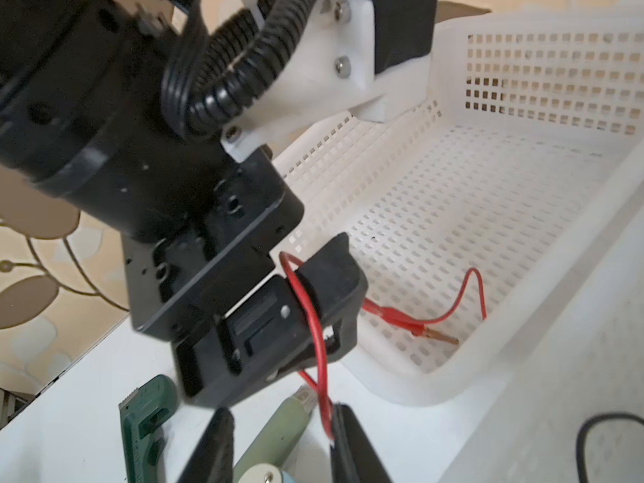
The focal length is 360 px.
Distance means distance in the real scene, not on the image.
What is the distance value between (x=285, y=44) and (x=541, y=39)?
0.367 m

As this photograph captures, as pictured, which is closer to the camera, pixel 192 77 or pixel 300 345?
pixel 192 77

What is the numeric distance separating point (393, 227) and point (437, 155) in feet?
0.359

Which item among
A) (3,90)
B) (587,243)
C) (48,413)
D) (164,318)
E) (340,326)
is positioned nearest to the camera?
(3,90)

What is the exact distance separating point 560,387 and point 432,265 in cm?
17.6

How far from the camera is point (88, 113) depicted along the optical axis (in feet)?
0.275

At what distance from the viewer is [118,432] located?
1.190 ft

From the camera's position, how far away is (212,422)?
84mm

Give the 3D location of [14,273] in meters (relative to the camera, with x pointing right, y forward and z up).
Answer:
(-0.410, 0.434, -0.041)

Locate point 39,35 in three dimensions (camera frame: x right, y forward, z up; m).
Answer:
(-0.064, 0.073, 0.044)

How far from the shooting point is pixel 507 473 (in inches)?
6.52

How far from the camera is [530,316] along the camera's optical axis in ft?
0.615

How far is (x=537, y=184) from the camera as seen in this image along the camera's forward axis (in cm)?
36.0

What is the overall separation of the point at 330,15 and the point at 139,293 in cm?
11.3

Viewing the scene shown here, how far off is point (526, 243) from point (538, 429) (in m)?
0.189

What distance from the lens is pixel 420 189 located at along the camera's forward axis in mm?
412

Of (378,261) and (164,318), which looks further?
(378,261)

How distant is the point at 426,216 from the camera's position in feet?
1.261

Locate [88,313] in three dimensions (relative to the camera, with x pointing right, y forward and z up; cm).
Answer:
(-35.7, 51.4, -10.3)

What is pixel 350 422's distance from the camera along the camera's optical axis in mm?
82

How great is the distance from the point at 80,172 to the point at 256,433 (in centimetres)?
28.1

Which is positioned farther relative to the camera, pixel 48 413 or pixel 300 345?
pixel 48 413

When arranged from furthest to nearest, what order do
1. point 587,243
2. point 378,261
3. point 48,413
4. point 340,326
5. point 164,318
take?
point 48,413
point 378,261
point 587,243
point 340,326
point 164,318
